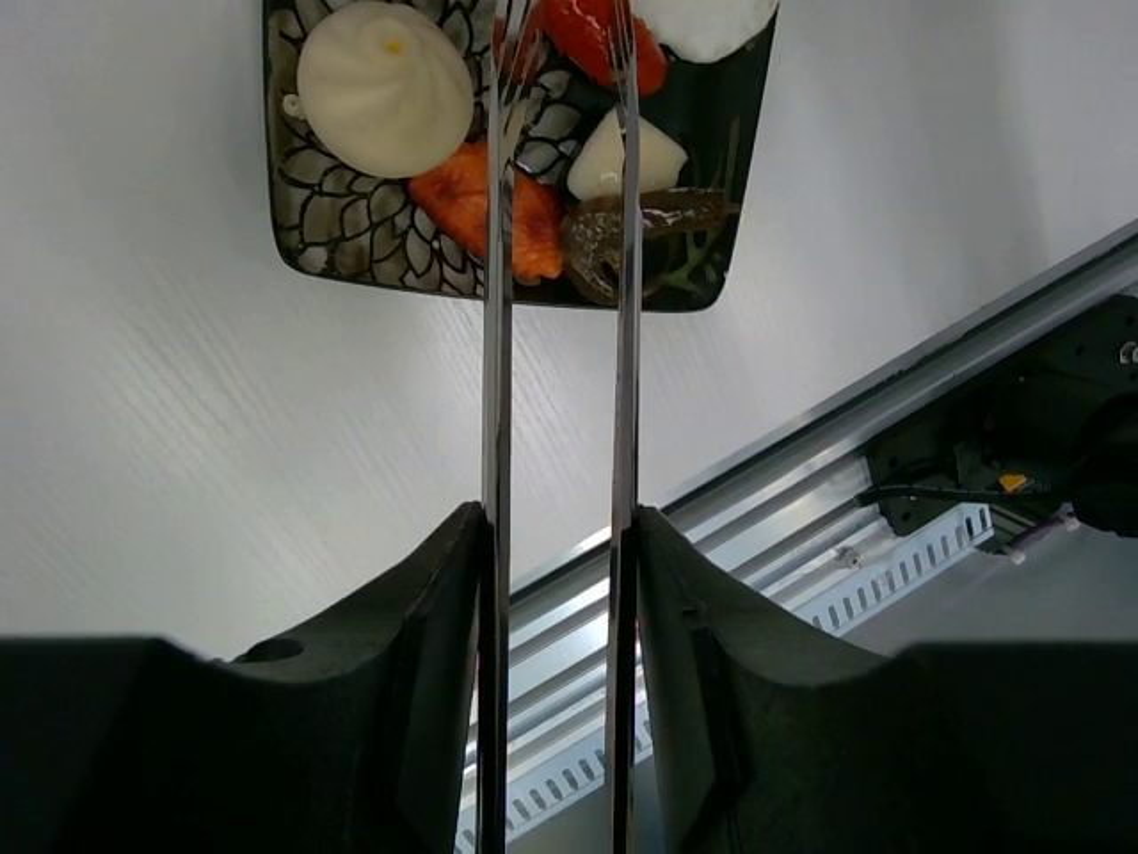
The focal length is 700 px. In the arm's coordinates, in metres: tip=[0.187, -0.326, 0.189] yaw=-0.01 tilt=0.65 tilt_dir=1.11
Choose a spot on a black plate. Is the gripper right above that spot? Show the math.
Black plate: pixel (345, 226)
Spot straight below the gripper: (441, 366)
Offset right in the image ≈ -0.038 m
Offset up in the image ≈ 0.061 m
Image right, in the arm's axes = (cos(yaw), sin(yaw)) = (cos(-0.01), sin(-0.01)) = (1.000, -0.010)
Image up, in the arm's axes = (-sin(yaw), cos(yaw)) = (0.010, 1.000)
Move = offset right × image right + offset up × image up = -0.038 × (1.000, -0.010) + 0.061 × (0.010, 1.000) = (-0.037, 0.061) m
New position = tip + move = (0.187, -0.326) + (-0.037, 0.061) = (0.150, -0.265) m
Distance to move = √((-0.037)² + 0.061²) = 0.071 m
Lined up (within 0.02 m)? 0.071 ≥ 0.02, so no
